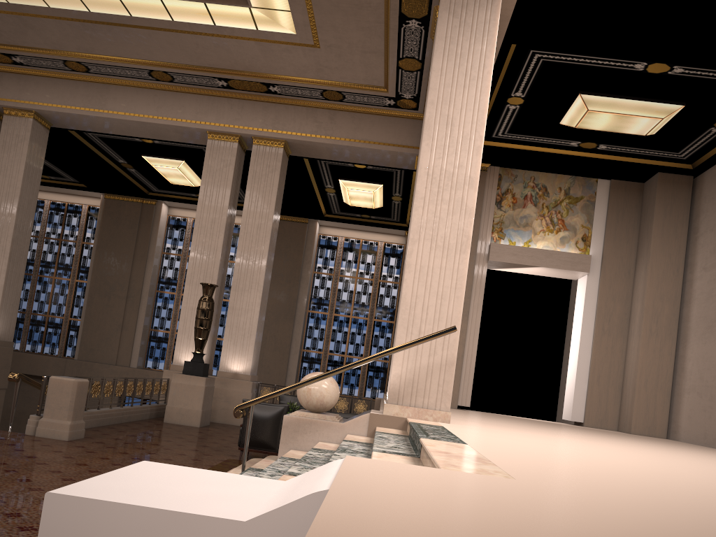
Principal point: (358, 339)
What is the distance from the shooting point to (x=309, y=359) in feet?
68.1

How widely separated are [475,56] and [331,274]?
554 inches

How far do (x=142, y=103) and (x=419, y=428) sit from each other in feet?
38.3

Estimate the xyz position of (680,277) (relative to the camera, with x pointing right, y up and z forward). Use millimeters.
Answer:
(6529, 1240, 12464)

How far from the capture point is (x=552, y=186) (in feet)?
44.2

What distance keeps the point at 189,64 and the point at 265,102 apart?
1.73 m

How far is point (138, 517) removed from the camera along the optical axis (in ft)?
6.55

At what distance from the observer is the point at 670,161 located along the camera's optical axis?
12.4 m

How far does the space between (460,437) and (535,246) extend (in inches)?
372

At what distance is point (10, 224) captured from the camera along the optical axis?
45.5 feet

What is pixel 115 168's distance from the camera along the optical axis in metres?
18.0

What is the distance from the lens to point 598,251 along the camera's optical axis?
13315 mm

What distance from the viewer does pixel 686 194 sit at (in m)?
12.6

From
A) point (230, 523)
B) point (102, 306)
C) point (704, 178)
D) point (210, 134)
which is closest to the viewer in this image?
point (230, 523)

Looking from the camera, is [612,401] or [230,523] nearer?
[230,523]

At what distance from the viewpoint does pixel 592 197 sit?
13.4 metres

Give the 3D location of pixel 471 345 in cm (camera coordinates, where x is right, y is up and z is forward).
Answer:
(245, -13, 1328)

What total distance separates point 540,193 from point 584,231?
1.26 meters

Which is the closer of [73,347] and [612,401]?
[612,401]

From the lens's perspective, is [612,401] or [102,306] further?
[102,306]

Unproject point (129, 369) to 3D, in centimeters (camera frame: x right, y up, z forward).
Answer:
(-743, -98, 1999)

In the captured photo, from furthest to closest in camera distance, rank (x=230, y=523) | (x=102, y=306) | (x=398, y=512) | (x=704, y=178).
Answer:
(x=102, y=306) → (x=704, y=178) → (x=230, y=523) → (x=398, y=512)

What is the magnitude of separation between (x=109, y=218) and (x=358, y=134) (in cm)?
1104
